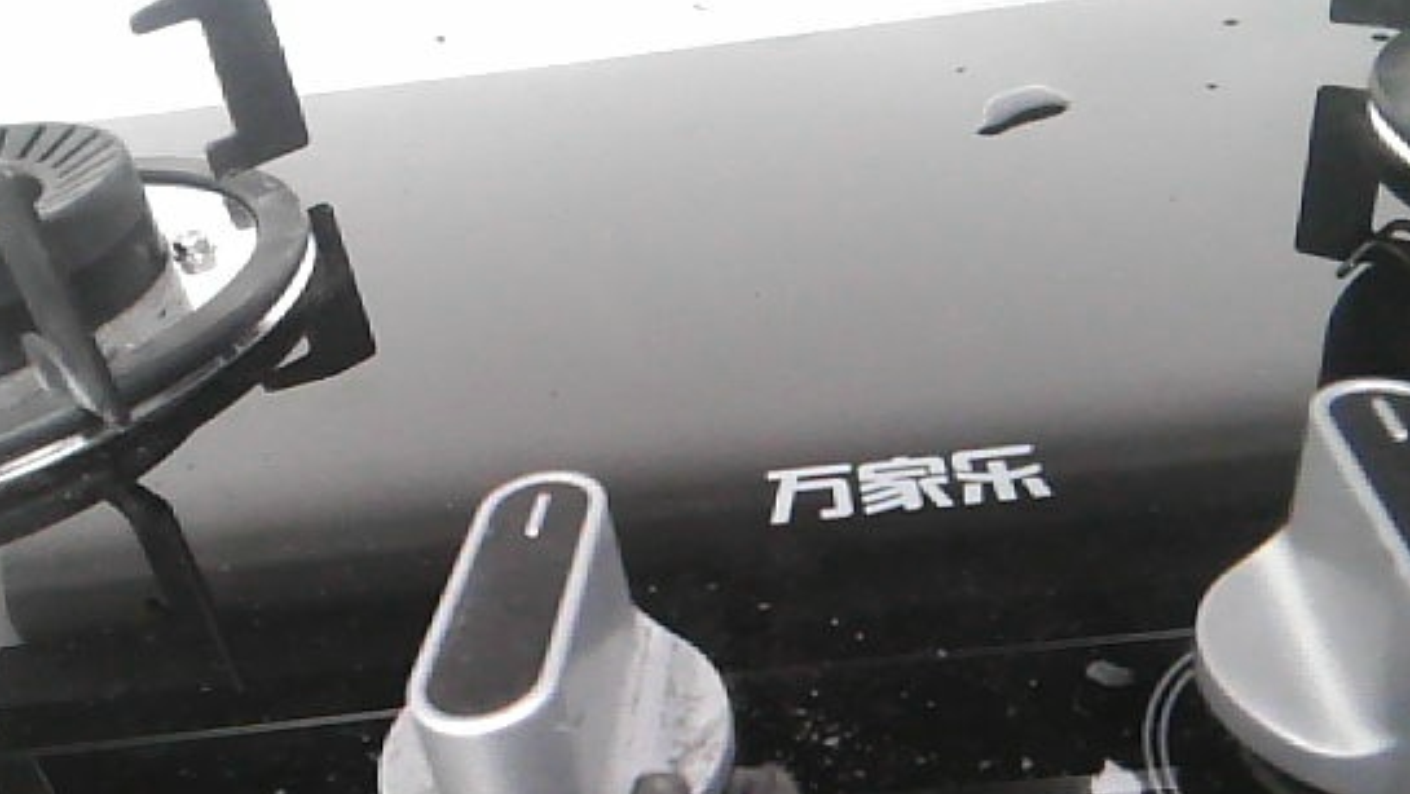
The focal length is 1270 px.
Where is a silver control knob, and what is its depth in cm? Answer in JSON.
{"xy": [547, 684], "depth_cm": 13.0}
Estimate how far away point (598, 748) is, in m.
0.143
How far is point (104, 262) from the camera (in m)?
0.297
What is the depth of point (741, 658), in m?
0.189
